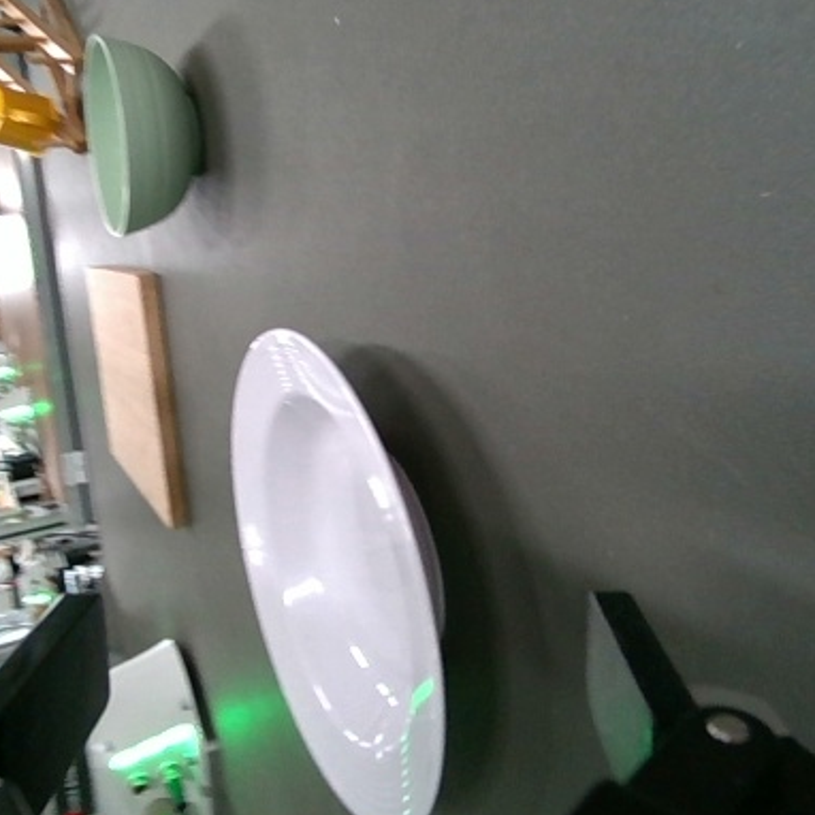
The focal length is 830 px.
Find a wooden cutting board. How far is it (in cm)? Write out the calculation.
Location: (126, 295)
Edges: (121, 270), (152, 507)
Size in the image = √((152 - 121)² + (507 - 270)²) = 239 px
Physical size ≈ 24.4 cm
Depth = focal length · physical size / size in the image = 830 · 24.4 / 239 = 84.7 cm
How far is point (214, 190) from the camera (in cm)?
54.2
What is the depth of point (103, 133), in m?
0.607
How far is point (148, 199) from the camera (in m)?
0.531
